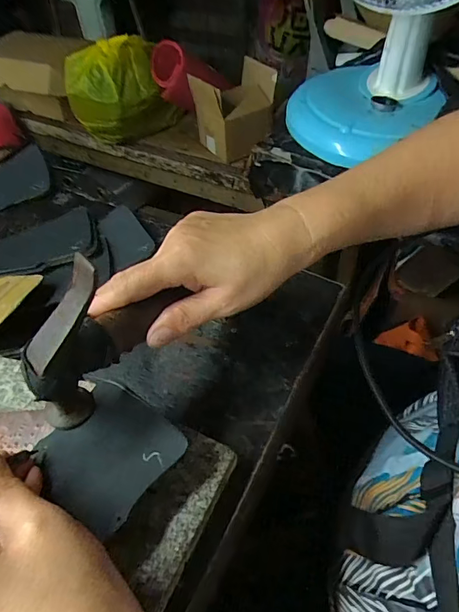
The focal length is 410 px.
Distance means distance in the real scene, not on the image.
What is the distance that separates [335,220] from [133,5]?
226.3cm

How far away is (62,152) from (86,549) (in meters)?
1.300

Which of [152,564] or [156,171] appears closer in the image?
[152,564]

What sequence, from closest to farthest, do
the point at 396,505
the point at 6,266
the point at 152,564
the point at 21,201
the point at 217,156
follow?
the point at 152,564, the point at 396,505, the point at 6,266, the point at 21,201, the point at 217,156

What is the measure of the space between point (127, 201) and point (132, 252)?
957mm

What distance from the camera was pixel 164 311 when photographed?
10.02 inches

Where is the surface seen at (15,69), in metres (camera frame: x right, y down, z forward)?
(-0.555, -0.616, 1.063)

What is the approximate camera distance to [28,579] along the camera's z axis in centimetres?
16.1

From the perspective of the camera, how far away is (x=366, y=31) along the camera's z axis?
0.778m

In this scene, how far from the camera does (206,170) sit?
1.009 m

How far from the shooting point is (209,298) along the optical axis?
0.830 feet

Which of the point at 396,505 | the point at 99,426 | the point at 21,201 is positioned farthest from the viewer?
the point at 21,201

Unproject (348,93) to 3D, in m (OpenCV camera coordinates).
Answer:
(0.197, -0.354, 0.678)

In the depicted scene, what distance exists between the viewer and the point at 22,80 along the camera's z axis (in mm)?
1069

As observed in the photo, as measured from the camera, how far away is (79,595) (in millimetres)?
163

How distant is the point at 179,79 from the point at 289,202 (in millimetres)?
839

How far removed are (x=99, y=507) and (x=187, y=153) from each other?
0.941m

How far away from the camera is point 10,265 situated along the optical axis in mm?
401

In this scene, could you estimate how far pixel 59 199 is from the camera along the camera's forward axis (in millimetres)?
485

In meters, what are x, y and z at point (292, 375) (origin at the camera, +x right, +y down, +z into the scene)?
(0.050, 0.054, 0.319)

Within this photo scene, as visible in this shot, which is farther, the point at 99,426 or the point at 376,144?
the point at 376,144

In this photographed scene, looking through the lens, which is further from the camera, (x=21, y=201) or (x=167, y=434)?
(x=21, y=201)

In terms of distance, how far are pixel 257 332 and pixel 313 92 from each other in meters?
0.526
